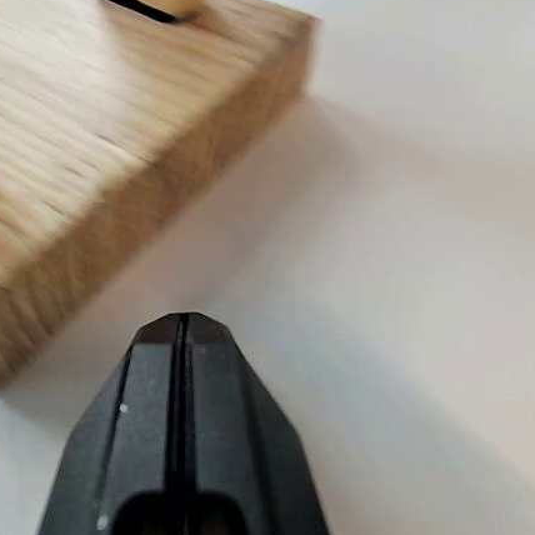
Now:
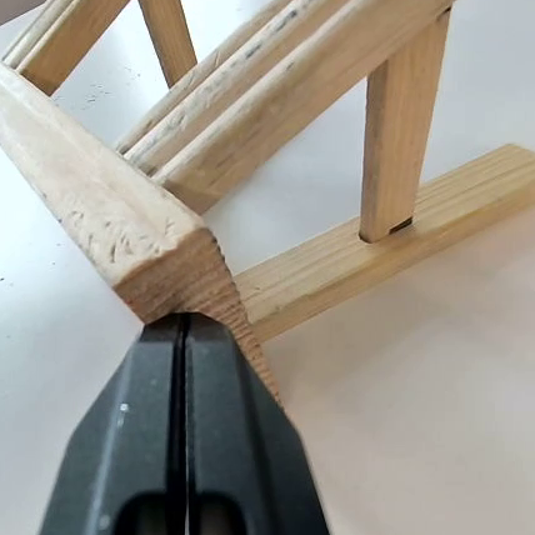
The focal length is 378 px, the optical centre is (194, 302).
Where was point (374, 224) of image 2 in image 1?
moved
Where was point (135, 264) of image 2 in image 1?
moved
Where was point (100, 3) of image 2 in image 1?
out of view
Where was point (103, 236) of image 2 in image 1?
moved
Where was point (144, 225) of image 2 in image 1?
moved
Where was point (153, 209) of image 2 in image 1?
moved
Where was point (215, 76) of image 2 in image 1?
out of view
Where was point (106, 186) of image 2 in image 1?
moved
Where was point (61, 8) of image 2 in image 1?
out of view
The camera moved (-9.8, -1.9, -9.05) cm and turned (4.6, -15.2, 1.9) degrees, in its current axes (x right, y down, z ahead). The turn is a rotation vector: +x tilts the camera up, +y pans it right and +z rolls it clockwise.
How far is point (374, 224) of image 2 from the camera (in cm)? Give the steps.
In image 1: it moved, so can't triangulate
Estimated depth ≈ 19.1 cm
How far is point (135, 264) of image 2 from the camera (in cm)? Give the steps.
In image 1: it moved, so can't triangulate
Estimated depth ≈ 8.3 cm
